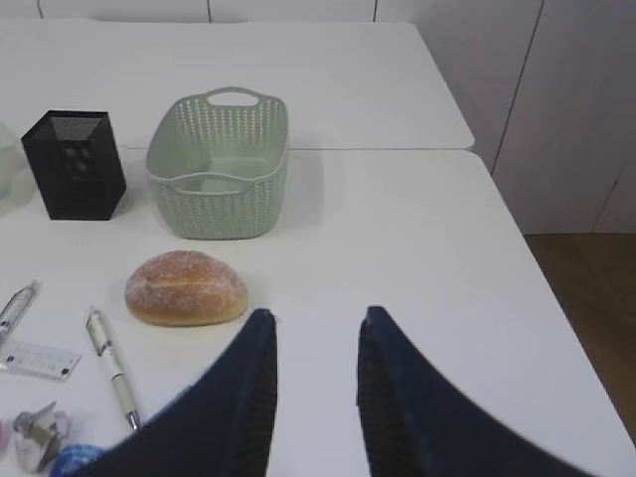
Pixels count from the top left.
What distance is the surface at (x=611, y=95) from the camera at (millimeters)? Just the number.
1327
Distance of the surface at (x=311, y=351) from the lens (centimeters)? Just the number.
45.0
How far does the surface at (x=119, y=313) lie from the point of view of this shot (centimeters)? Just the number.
48.1
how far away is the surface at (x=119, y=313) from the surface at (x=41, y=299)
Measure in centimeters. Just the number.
8.5
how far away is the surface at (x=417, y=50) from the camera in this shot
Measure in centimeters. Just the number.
105.0
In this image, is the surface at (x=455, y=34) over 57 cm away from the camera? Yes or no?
Yes
